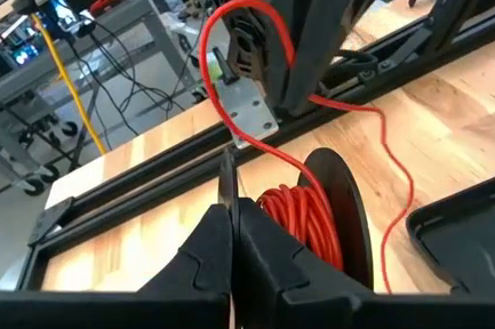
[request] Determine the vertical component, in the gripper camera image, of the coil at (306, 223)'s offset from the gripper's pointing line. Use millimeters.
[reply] down: 2 millimeters
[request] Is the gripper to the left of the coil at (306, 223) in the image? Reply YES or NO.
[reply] YES
